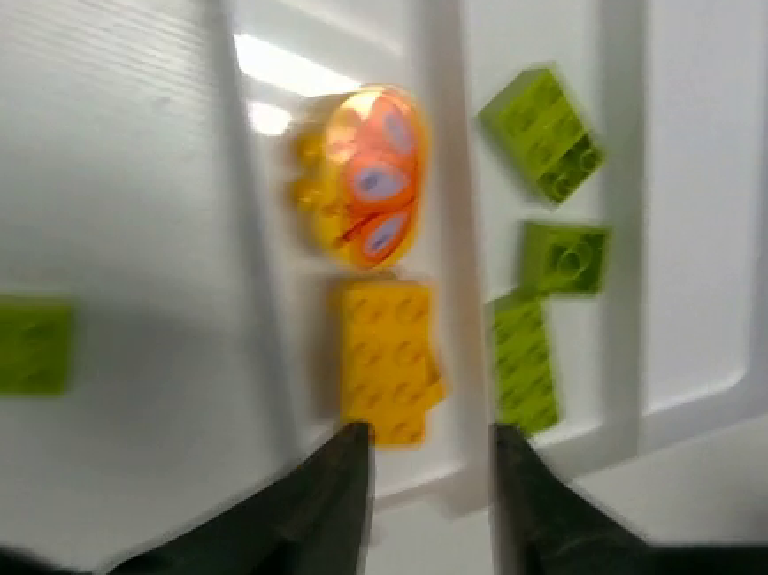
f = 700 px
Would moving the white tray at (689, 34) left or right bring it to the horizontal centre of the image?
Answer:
left
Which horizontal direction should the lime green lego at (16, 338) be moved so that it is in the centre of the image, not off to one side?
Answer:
right
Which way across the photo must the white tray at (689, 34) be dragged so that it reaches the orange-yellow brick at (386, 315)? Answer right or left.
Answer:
left
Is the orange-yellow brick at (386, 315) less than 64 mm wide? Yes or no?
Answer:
yes
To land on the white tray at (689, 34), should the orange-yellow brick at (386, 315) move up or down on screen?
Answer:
up
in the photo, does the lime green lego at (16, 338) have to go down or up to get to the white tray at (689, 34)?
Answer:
up
